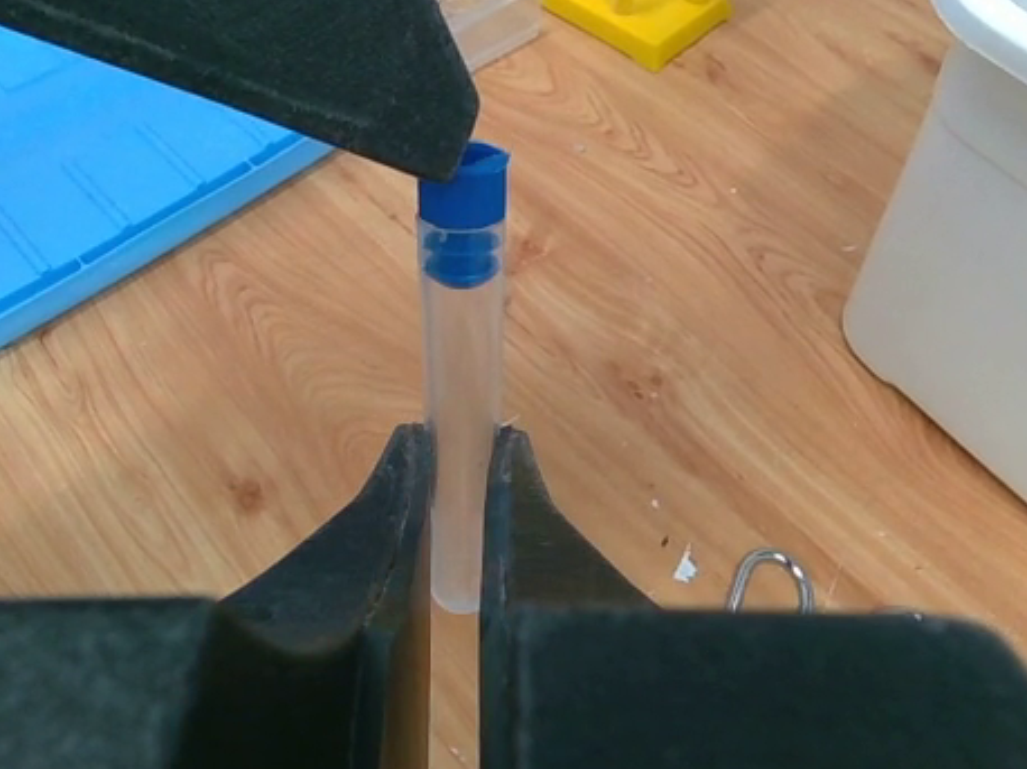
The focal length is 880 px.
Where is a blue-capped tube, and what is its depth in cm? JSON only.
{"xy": [458, 211], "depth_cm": 11.8}
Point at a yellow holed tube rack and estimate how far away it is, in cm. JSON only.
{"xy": [642, 3], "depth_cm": 52.0}
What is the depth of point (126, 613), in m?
0.033
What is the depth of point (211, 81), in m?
0.102
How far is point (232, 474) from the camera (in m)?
0.353
